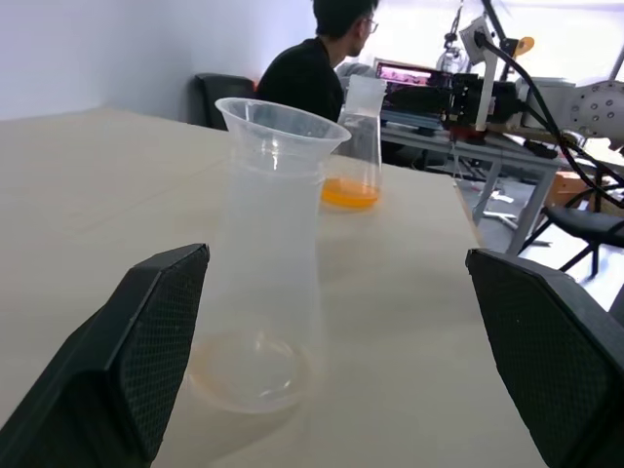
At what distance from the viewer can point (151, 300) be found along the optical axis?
66 millimetres

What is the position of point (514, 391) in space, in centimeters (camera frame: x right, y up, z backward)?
(4.2, -3.2, -7.8)

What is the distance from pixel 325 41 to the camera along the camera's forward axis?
1079mm

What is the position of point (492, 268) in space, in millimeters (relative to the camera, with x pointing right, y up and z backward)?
(42, -8, -89)

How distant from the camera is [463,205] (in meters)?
0.580

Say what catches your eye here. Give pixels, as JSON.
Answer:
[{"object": "person", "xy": [317, 73]}, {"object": "bottle", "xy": [258, 293]}, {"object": "funnel", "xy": [281, 121]}]

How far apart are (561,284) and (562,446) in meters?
0.028

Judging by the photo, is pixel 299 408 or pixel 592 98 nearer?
pixel 299 408

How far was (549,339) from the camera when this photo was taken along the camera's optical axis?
0.222 ft

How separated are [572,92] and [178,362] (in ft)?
1.411

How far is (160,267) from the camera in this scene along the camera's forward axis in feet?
0.247

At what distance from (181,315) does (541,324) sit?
0.230 feet

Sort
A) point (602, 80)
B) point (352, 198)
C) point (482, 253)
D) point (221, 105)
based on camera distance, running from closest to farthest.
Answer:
point (482, 253)
point (221, 105)
point (602, 80)
point (352, 198)

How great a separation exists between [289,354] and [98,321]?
7.35 inches

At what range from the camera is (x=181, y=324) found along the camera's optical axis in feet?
0.263

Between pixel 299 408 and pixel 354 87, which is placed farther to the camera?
pixel 354 87

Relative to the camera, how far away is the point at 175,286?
3.04 inches

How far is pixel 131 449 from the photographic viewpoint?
0.209 feet
